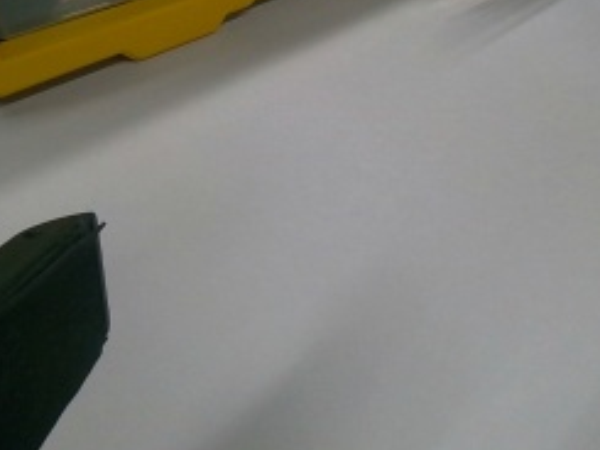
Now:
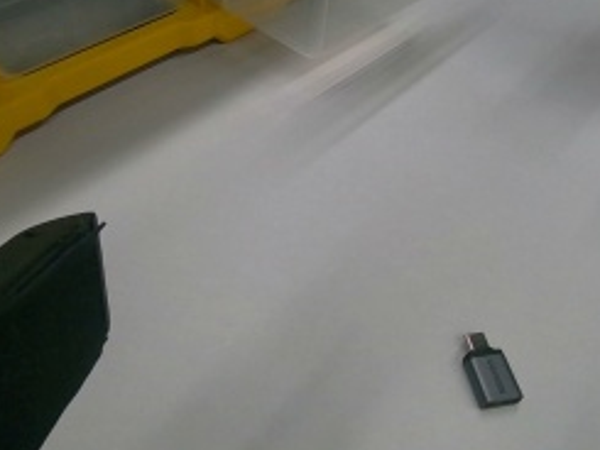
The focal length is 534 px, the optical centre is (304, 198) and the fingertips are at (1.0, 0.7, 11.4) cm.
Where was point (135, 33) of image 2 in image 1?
out of view
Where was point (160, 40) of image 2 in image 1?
out of view
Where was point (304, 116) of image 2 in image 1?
[454, 25]
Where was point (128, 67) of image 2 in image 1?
out of view
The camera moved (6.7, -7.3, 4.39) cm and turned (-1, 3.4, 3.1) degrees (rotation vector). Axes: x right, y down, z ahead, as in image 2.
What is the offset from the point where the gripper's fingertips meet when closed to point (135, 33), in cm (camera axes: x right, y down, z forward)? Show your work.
Match in image 1: out of view, so can't triangulate
Estimated depth: about 28.0 cm
Right of the camera = (x - centre x) * depth / focal length = (135 - 304) * 28.0 / 534 = -8.9 cm
Down from the camera = (y - centre y) * depth / focal length = (33 - 198) * 28.0 / 534 = -8.7 cm
Offset = (right, down, depth) - fingertips = (-8.9, -8.7, 28.0) - (1.0, 0.7, 11.4) = (-9.9, -9.4, 16.6) cm
Between the fingers? no
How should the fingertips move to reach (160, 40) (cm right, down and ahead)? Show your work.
Match in image 1: out of view, so can't triangulate
Estimated depth: about 28.6 cm
Right of the camera = (x - centre x) * depth / focal length = (160 - 304) * 28.6 / 534 = -7.7 cm
Down from the camera = (y - centre y) * depth / focal length = (40 - 198) * 28.6 / 534 = -8.5 cm
Offset = (right, down, depth) - fingertips = (-7.7, -8.5, 28.6) - (1.0, 0.7, 11.4) = (-8.7, -9.2, 17.2) cm
Between the fingers? no
